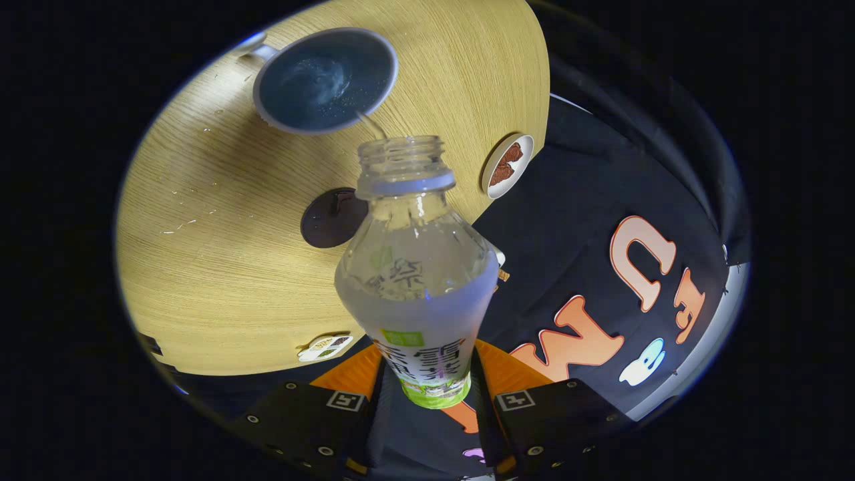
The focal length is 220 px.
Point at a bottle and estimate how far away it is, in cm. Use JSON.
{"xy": [417, 271], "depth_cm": 6.8}
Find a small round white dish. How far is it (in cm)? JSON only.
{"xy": [526, 144], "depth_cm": 40.9}
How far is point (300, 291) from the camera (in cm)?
33.8
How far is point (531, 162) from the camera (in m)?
0.658
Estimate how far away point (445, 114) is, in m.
0.263
